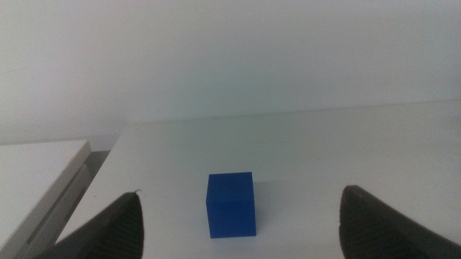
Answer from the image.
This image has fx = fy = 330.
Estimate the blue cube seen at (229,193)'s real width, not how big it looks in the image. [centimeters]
4.8
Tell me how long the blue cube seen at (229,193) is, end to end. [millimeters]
69
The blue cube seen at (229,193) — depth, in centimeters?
34.7
